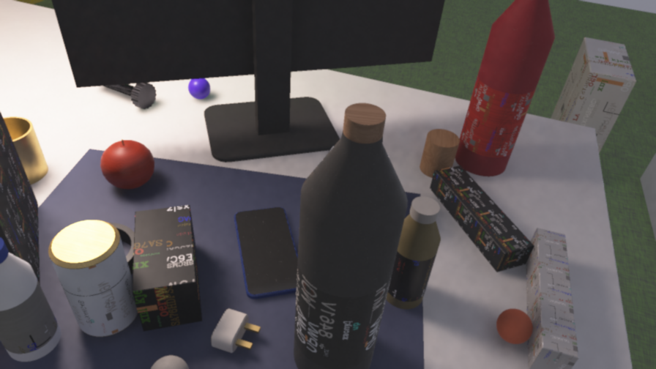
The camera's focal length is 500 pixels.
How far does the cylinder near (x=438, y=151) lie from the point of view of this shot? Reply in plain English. It's roughly 78.0 centimetres from the lens.
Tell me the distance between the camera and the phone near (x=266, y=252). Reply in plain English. 65.3 centimetres or so.
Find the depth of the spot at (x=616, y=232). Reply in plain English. Looks like 212.1 centimetres.
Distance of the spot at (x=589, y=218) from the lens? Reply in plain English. About 76.4 centimetres.
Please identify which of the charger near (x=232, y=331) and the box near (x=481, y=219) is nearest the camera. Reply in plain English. The nearer one is the charger.
